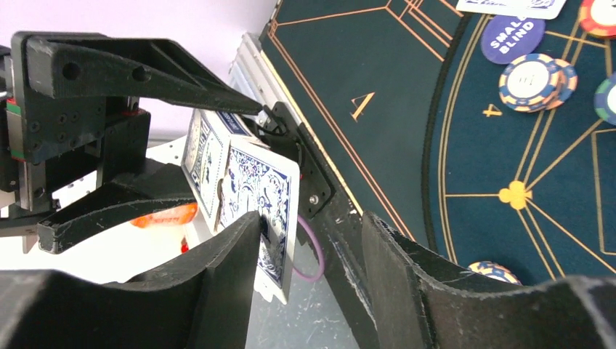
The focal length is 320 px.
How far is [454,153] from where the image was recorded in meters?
0.310

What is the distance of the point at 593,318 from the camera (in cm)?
3.1

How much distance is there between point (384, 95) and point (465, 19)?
0.112 m

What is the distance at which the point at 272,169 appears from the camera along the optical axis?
0.460ft

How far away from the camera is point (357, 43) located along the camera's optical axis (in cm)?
40.6

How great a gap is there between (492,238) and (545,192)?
0.194ft

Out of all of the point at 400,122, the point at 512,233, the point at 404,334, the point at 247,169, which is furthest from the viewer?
the point at 400,122

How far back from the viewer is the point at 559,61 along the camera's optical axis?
0.786ft

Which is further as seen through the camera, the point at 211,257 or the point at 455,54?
the point at 455,54

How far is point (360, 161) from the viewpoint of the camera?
40.8 centimetres

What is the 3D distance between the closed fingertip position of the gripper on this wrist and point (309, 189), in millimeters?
331

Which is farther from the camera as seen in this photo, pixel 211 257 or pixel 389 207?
pixel 389 207

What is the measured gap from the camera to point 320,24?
1.502ft

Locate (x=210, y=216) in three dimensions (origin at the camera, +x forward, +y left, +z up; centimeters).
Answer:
(19.6, 6.4, -2.3)

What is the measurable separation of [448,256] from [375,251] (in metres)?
0.243

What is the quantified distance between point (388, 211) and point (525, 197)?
146mm

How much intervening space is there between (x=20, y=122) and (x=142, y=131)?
0.092 m

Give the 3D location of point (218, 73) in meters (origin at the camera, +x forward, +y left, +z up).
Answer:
(0.671, 0.204, 0.226)

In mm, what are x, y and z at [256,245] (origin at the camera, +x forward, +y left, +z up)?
(129, 24, -27)

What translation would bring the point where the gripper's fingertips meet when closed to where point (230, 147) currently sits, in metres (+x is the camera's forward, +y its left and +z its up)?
(0.024, 0.044, 0.043)

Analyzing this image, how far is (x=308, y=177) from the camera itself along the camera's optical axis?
47.8 centimetres

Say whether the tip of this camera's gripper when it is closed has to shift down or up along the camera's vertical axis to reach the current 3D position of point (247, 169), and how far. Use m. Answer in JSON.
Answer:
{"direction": "up", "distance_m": 0.031}

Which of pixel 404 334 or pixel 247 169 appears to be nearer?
pixel 404 334

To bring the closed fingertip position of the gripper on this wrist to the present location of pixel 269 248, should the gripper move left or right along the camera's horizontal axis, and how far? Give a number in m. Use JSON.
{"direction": "left", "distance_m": 0.018}

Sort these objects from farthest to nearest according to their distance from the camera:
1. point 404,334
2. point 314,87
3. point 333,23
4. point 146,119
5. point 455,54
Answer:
point 314,87
point 333,23
point 455,54
point 146,119
point 404,334

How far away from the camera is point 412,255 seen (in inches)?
3.55

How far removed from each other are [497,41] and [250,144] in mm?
246
